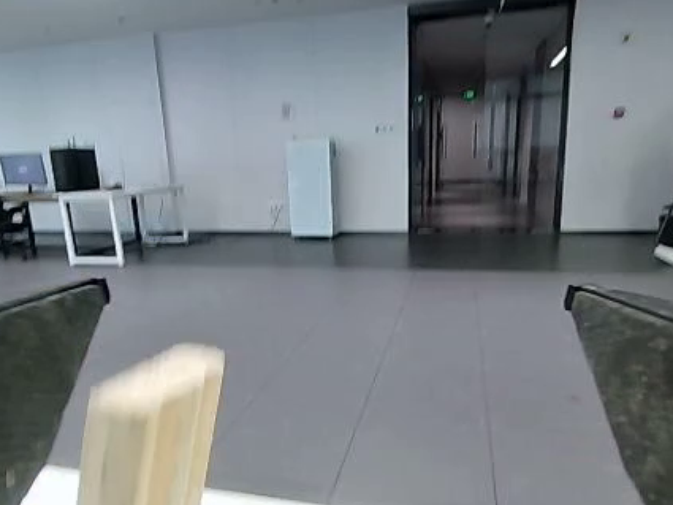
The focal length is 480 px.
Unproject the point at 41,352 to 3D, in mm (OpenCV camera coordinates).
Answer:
(-48, 16, 78)

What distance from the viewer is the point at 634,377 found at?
0.075 m

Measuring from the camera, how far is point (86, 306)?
91 millimetres

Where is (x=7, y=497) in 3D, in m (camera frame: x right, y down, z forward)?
(-0.048, 0.036, 0.069)

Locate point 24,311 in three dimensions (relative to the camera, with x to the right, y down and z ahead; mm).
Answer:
(-47, 9, 74)

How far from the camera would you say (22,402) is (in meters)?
0.073

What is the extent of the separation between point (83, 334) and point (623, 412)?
0.314ft

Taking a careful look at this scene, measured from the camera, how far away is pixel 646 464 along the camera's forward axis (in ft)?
0.236

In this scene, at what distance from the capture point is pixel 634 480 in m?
0.076

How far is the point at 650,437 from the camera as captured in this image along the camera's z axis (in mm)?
72

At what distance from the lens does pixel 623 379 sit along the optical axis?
0.078m

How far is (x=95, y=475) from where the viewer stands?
4.74 inches

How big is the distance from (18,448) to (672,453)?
95 mm

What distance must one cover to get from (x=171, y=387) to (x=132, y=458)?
0.019 metres

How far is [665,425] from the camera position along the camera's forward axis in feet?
0.223
